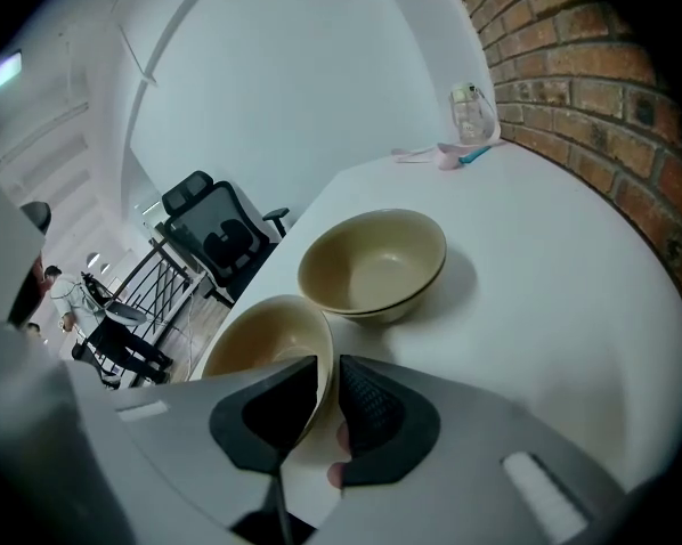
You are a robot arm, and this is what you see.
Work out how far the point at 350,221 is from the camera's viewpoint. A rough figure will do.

around 17 centimetres

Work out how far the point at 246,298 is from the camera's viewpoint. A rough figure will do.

around 24 centimetres

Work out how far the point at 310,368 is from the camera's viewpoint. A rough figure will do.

around 9 centimetres

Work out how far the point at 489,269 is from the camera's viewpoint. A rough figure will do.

around 13 centimetres

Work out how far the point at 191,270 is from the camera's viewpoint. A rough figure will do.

around 262 centimetres

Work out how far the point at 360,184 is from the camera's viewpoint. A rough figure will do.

around 41 centimetres

